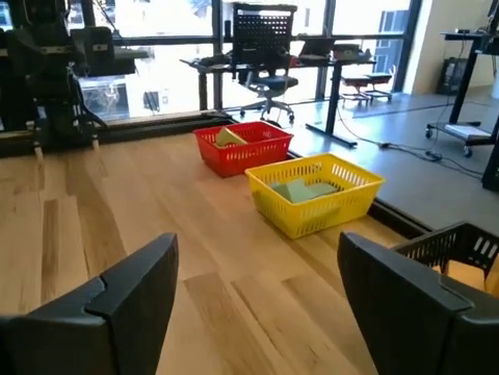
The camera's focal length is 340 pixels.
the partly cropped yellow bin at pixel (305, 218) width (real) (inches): 7
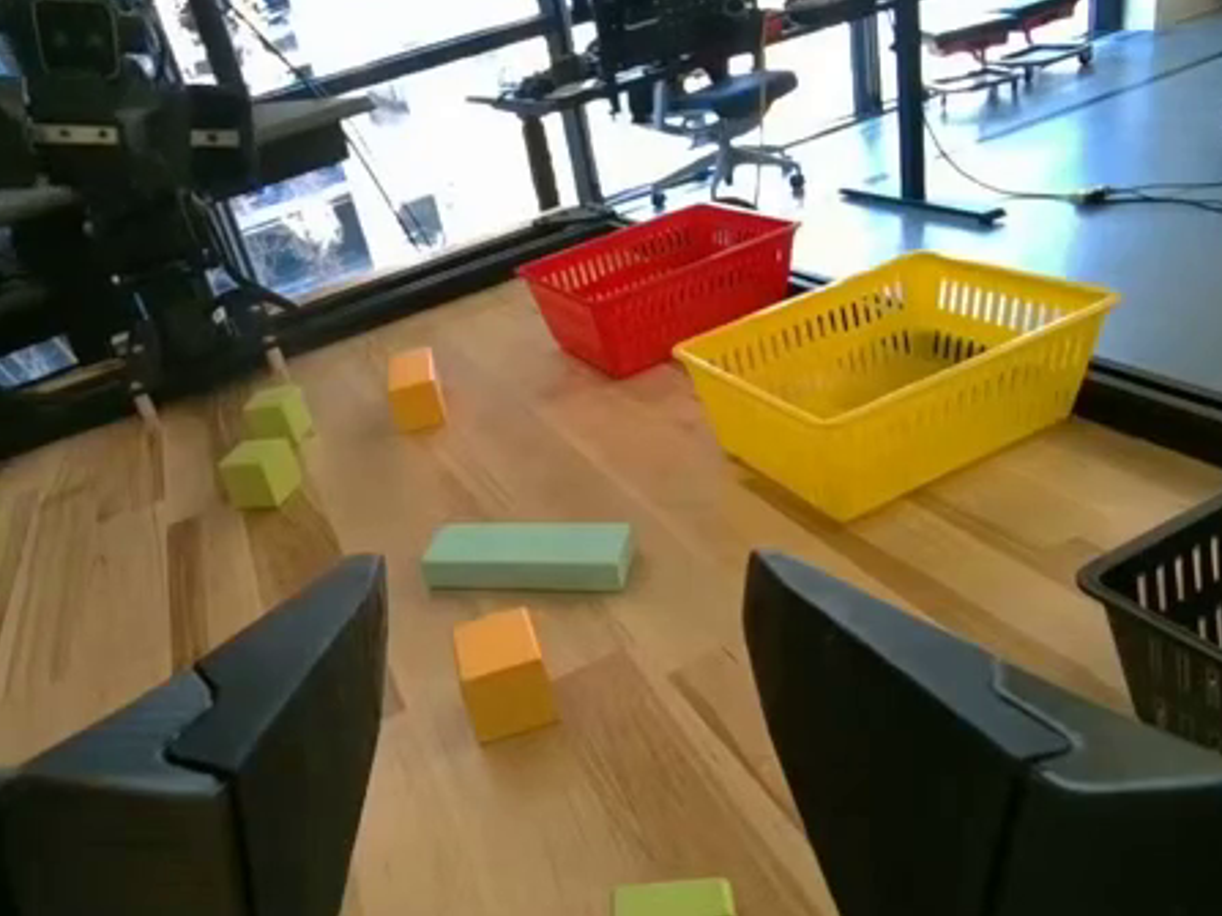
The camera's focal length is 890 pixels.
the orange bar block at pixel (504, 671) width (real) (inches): 1
